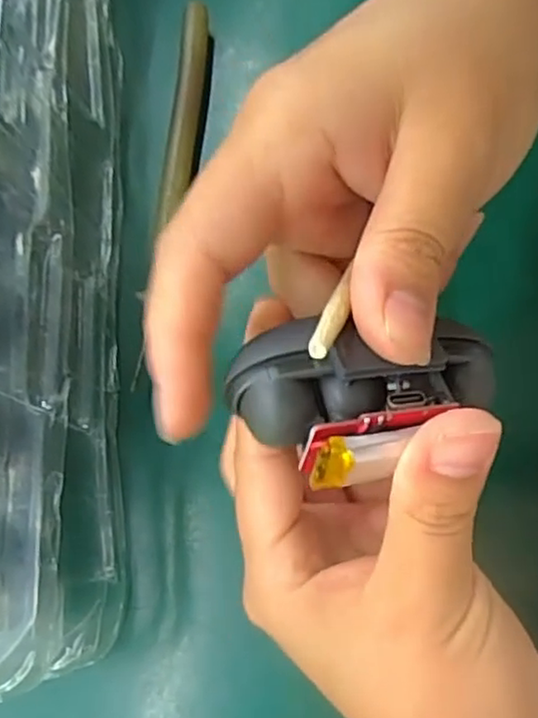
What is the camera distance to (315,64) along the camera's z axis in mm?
149

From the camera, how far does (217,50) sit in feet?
1.092

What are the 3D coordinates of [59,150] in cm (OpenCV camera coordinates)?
(-6.7, -6.3, 24.9)

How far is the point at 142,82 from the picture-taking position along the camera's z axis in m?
0.334

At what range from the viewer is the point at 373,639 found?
0.141 m

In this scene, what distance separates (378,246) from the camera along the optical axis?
146 millimetres

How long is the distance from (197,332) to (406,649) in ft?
0.272

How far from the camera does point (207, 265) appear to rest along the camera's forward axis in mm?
144

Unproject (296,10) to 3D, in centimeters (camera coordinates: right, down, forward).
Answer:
(1.7, -14.8, 34.1)

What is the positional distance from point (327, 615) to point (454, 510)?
4.2cm

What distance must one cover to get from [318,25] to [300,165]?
8.79 inches

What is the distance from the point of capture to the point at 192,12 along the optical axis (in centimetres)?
32.2

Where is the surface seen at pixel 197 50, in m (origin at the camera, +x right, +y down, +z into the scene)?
(-0.026, -0.121, 0.318)

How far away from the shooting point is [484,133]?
149 millimetres

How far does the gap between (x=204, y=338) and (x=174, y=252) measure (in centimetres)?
1.8

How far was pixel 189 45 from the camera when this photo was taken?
0.318 m
